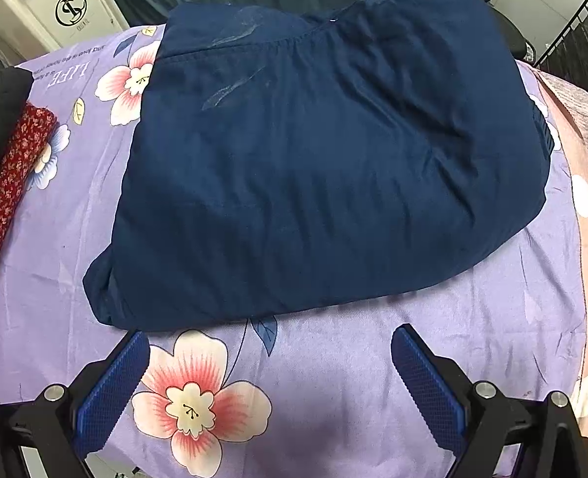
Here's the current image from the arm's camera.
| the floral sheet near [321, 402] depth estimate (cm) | 28.2 |
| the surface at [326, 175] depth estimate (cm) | 22.0 |
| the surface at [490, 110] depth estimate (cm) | 18.5 |
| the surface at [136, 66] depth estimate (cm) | 38.9 |
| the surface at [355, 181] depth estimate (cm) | 21.9 |
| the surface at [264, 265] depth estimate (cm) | 23.4 |
